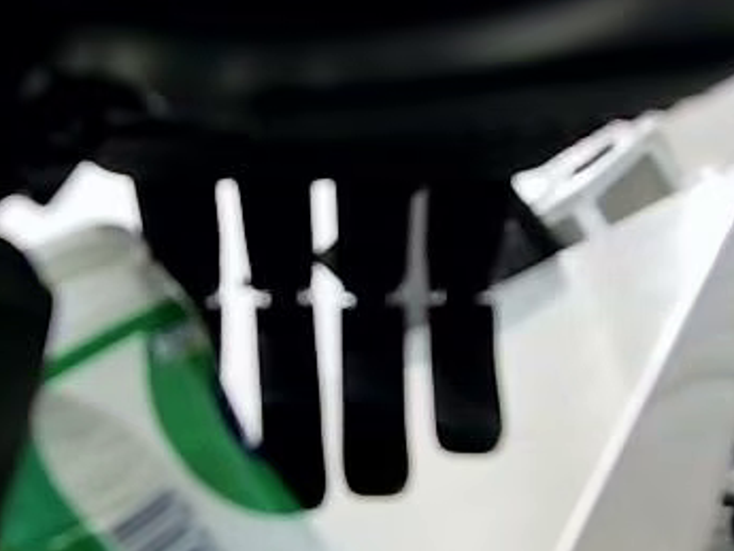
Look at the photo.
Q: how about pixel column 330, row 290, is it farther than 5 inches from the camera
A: Yes
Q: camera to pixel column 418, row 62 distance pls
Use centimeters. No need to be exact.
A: 6 centimeters
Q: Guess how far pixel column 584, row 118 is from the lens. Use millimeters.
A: 69 millimeters
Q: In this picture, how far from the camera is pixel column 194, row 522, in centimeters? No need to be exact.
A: 9 centimeters
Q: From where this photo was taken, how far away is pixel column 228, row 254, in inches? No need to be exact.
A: 4 inches
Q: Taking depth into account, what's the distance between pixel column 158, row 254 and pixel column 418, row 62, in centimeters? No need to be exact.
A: 6 centimeters
